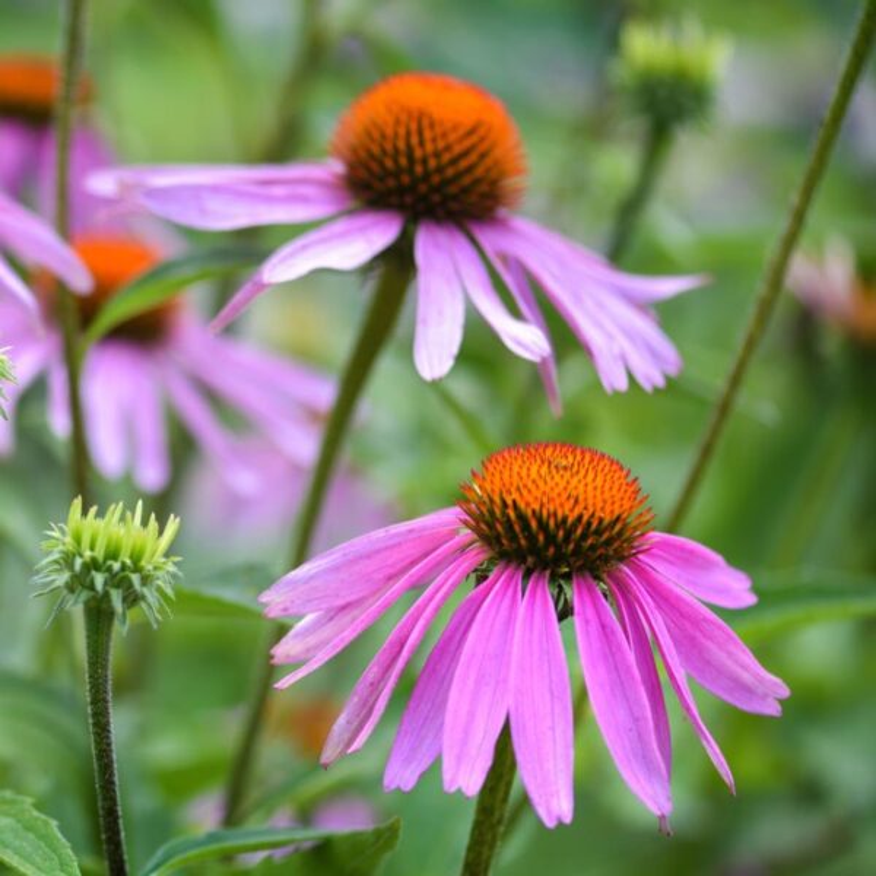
Quick one: depth of the spiny disc floret at <556, 508>? Answer in a sentence.
Answer:
In camera coordinates, the spiny disc floret at <556, 508> has a depth of 36.9 cm.
What is the distance between the camera and the green leaf at <270, 838>? Answer in a sentence.
Answer:
Measured from the camera, the green leaf at <270, 838> is 37.2 cm away.
Find the distance between the flower stem at <320, 488> and the camera. Answer in a sentence.
Answer:
The photo places the flower stem at <320, 488> at a depth of 45.1 cm.
Tell me how far into the scene the out-of-focus flower at <448, 227> sits, measured from the camera. Answer in a sentence.
Answer:
Measured from the camera, the out-of-focus flower at <448, 227> is 46.0 cm away.
